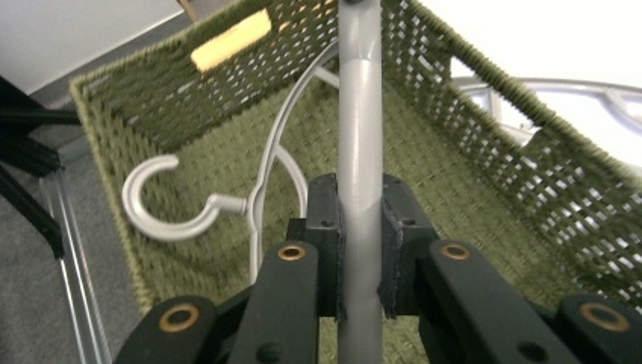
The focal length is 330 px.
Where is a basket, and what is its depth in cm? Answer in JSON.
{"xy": [541, 200], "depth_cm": 23.7}
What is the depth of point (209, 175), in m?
0.336
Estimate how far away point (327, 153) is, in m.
0.326
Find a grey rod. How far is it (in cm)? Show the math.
Position in the image: (359, 172)
Opposite edges: (338, 182), (382, 182)
Apparent span = 382 - 338 = 44 px
True span ≈ 1.3 cm
Depth = focal length * true span / apparent span = 330 * 1.3 / 44 = 9.8 cm
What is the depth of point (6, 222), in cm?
110.6
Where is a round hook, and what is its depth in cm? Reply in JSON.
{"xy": [168, 231], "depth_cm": 21.3}
